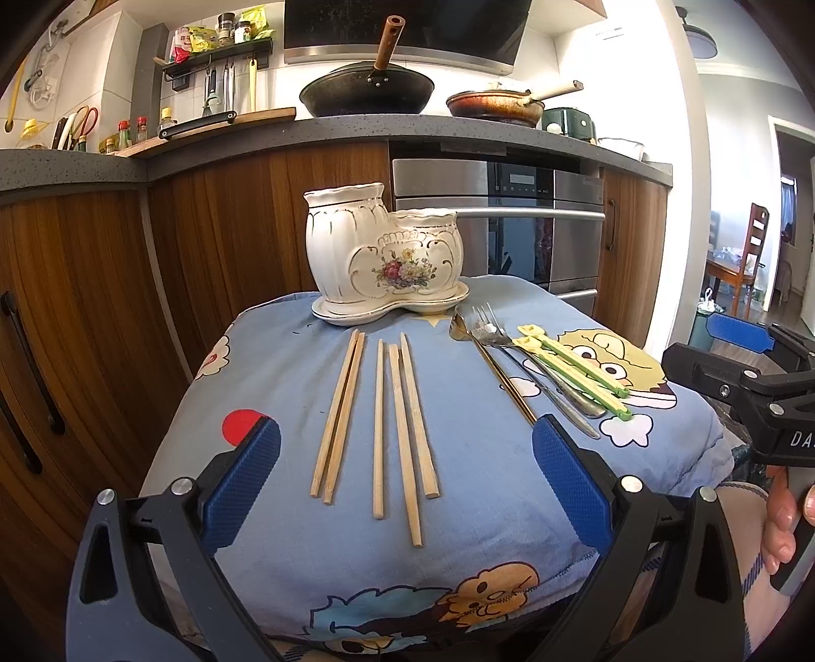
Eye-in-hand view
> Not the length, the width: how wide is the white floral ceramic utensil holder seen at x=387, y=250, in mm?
168
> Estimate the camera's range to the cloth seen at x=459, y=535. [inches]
4.9
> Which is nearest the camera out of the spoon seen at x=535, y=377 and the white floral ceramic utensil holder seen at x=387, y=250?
spoon
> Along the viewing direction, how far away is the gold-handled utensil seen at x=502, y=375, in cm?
24.3
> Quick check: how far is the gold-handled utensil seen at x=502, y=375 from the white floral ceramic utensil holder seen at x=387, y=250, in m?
0.166
